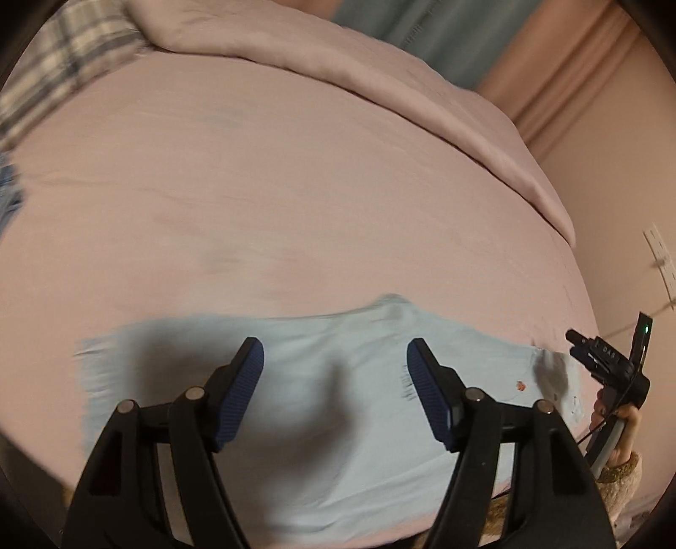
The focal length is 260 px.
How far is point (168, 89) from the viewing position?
0.903ft

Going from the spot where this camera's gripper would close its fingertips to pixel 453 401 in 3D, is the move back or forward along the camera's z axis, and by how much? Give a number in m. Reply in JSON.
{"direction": "back", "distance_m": 0.060}

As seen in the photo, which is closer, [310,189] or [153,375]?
[153,375]

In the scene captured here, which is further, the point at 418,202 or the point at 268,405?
the point at 418,202

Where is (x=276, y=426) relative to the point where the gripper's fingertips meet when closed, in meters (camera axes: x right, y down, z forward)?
(-0.043, 0.067, 0.022)

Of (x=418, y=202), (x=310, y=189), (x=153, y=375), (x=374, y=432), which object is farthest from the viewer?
(x=418, y=202)

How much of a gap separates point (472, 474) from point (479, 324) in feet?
0.904

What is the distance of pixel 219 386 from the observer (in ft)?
0.248

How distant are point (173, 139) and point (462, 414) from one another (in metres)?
0.355

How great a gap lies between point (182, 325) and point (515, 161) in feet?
2.731

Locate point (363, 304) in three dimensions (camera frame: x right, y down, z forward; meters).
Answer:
(0.021, 0.024, 0.229)

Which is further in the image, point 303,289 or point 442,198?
point 442,198

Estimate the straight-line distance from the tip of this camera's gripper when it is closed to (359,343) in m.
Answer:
0.081

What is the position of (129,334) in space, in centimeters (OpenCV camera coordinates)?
(-14.9, 4.1, 13.8)

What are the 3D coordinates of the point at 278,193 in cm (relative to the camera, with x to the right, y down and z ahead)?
(-6.3, -8.6, 25.3)

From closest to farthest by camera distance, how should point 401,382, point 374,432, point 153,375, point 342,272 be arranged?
point 153,375, point 374,432, point 401,382, point 342,272

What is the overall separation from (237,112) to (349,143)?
17.4 centimetres

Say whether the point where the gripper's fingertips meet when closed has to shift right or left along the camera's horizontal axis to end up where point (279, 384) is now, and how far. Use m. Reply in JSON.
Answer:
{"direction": "left", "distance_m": 0.041}

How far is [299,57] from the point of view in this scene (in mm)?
412

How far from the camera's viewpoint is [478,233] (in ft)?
1.267

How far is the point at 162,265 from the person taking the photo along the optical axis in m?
0.172

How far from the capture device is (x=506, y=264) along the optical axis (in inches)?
15.06

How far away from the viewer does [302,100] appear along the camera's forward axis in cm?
38.2

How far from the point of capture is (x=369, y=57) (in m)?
0.563

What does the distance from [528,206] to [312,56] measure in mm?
721

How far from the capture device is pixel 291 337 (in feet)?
0.621

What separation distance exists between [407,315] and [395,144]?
0.327 m
